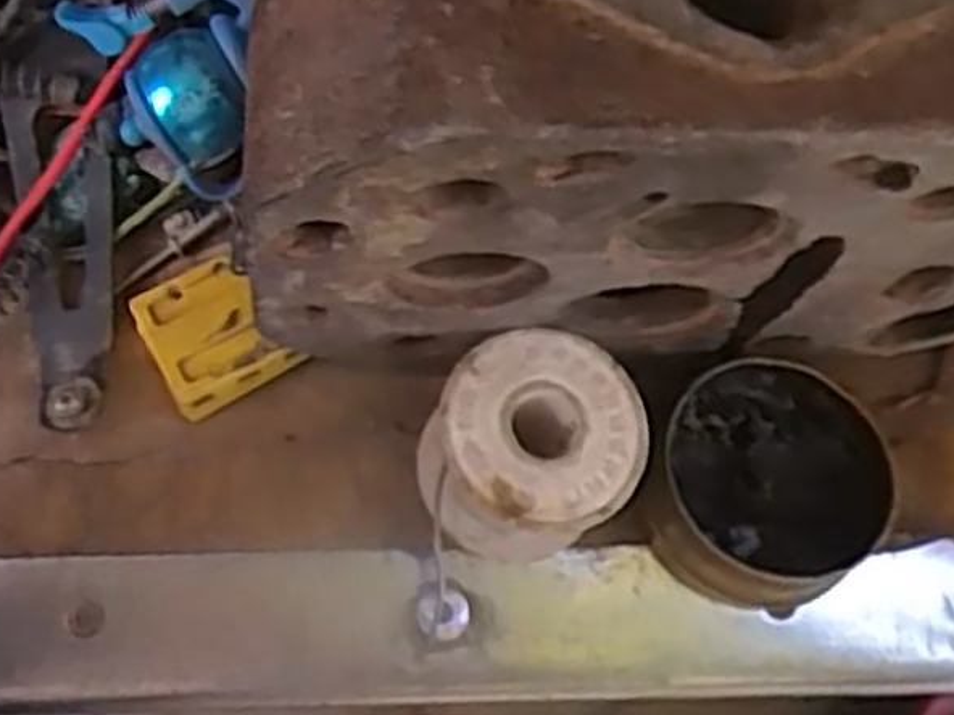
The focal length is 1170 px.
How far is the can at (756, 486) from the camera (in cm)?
34.0
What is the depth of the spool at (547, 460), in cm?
32.6
